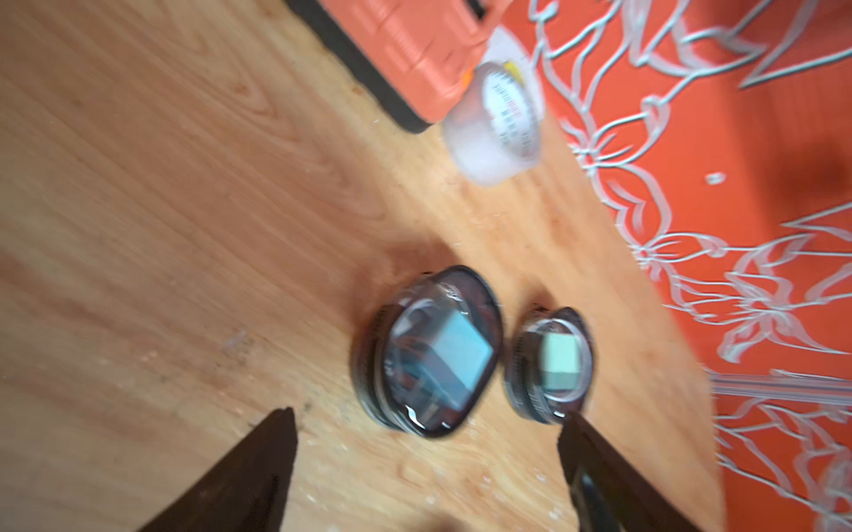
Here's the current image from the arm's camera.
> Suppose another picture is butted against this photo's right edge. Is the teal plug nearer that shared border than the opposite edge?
yes
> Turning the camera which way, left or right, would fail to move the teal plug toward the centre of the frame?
left
